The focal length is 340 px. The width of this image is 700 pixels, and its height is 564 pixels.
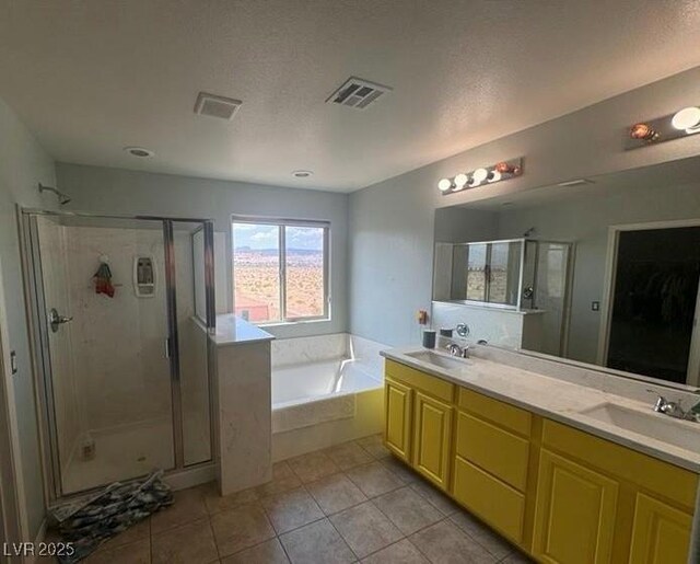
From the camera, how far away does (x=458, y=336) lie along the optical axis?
108 inches

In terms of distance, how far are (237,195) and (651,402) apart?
361 cm

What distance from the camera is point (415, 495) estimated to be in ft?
7.46

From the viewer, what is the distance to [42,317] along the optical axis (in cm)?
211

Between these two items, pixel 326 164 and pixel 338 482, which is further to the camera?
pixel 326 164

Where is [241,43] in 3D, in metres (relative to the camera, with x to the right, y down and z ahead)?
(-0.42, -0.93, 1.32)

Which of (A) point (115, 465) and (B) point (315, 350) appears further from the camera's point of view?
(B) point (315, 350)

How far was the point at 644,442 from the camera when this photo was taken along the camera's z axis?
1.30 meters

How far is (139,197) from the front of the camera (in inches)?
124

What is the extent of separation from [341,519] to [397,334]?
1727 millimetres

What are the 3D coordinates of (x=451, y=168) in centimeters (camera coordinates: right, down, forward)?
(81, -91, 273)

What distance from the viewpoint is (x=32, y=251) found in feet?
6.59

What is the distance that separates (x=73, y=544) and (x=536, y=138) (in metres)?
3.53

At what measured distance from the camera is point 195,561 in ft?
5.78

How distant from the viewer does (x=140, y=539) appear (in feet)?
6.24

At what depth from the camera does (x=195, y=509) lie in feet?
7.02

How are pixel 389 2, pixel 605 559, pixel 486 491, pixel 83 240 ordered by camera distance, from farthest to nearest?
pixel 83 240, pixel 486 491, pixel 605 559, pixel 389 2

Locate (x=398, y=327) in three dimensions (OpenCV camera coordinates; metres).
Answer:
(0.49, 0.46, 3.40)

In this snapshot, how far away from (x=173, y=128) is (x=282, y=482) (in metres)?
2.48

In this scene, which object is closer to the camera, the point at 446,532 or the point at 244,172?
the point at 446,532

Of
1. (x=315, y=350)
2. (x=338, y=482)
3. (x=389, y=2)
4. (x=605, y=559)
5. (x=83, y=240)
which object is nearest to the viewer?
(x=389, y=2)

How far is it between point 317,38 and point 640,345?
216cm

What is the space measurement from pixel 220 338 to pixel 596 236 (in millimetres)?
2430
